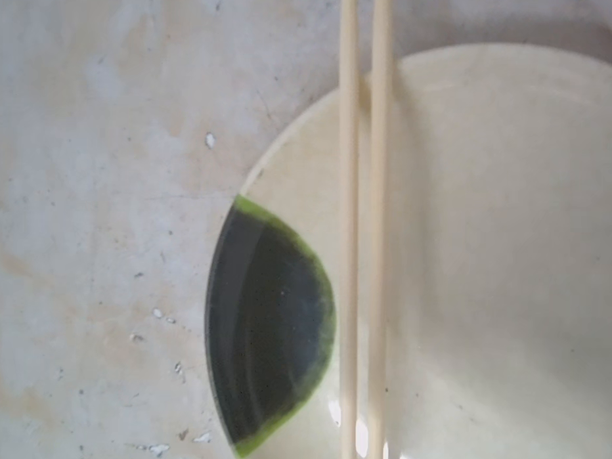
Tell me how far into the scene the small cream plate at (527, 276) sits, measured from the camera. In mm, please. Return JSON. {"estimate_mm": 117}
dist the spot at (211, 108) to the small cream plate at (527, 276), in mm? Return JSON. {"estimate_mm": 110}
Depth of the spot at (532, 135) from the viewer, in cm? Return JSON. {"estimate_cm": 10.9}
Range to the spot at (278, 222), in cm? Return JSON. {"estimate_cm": 13.8}
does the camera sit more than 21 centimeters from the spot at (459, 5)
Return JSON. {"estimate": false}
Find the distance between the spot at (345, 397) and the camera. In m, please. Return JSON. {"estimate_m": 0.136}
